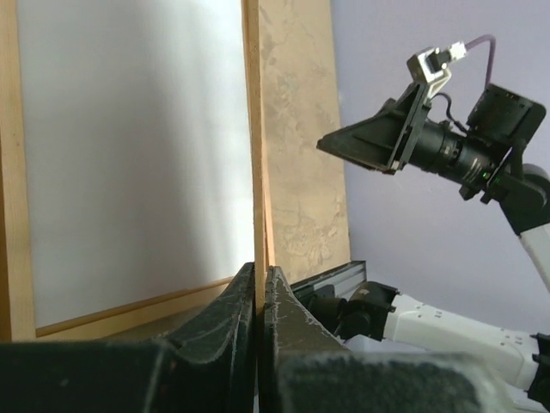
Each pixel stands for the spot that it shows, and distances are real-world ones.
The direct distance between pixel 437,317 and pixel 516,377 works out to 11 cm.
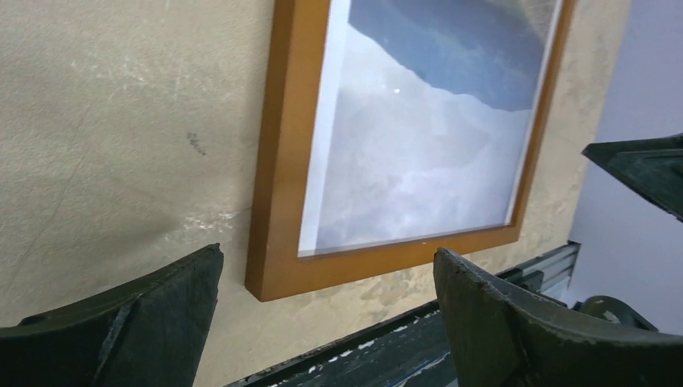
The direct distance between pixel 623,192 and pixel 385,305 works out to 60 cm.
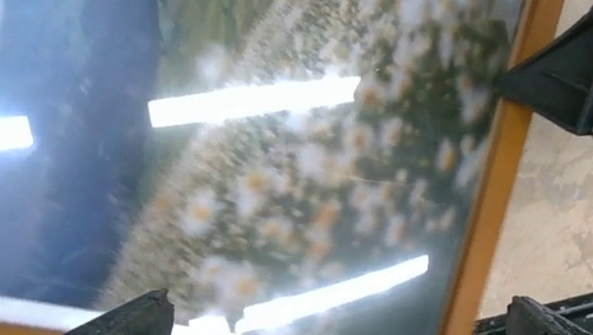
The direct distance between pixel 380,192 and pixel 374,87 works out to 6 cm.
